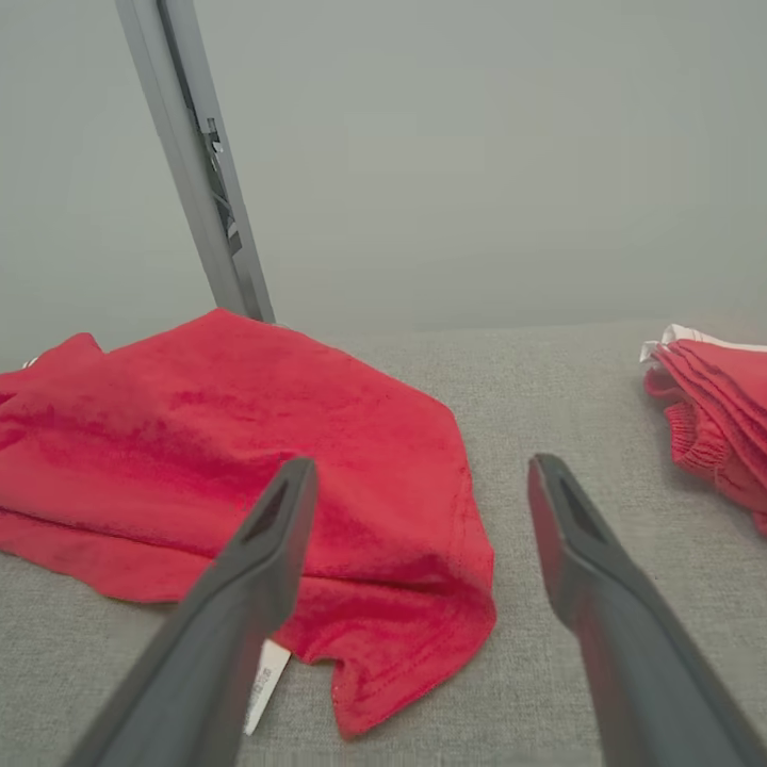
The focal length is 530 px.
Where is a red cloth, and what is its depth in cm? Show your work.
Pixel: (92, 464)
Opposite edges: (96, 590), (224, 311)
Apparent size = √((224 - 96)² + (590 - 311)²) = 307 px
Physical size ≈ 15.0 cm
Depth = focal length × physical size / apparent size = 530 × 15.0 / 307 = 25.9 cm
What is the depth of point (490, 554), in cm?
18.9
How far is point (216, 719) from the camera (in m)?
0.061
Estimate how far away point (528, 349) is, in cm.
39.1
